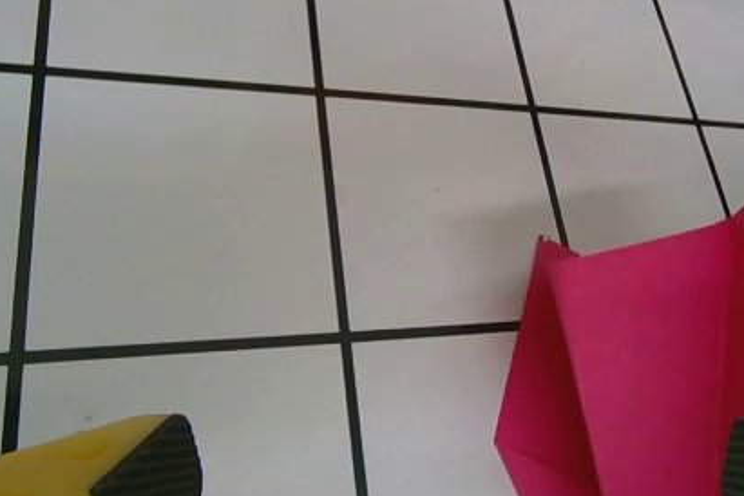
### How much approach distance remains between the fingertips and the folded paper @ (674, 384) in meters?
Approximately 0.116 meters

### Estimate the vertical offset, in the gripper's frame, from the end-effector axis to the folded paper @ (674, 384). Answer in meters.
0.092 meters down

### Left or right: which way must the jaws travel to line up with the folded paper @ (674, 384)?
Right

